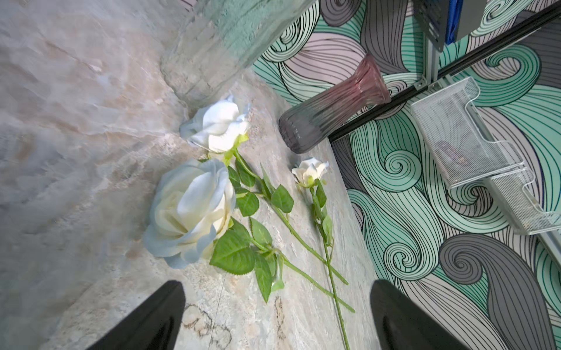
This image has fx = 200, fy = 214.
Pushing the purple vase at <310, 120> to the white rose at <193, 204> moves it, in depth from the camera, closer
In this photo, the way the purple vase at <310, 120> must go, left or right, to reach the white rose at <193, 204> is left.
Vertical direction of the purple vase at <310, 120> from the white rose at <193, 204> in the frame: up
